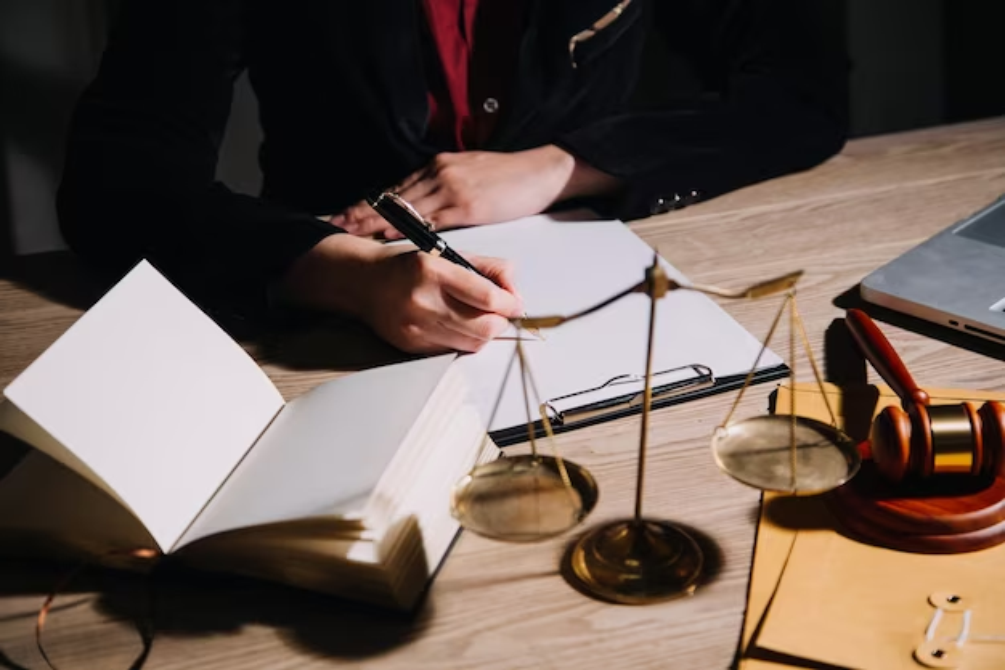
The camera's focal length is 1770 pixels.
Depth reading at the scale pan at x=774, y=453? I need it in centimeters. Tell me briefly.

Its depth is about 96.9 cm.

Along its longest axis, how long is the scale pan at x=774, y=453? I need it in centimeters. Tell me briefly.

Around 8.2 cm, longest side.

